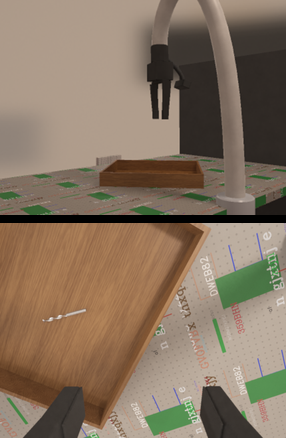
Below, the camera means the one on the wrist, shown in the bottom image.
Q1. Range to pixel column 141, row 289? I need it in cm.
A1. 29.1 cm

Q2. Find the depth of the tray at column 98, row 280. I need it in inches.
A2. 11.3 in

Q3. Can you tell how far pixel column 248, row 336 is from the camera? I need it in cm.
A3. 31.8 cm

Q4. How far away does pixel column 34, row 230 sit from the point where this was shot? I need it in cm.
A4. 26.6 cm

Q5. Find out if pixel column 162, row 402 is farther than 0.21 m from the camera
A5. yes

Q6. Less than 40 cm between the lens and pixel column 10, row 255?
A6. yes

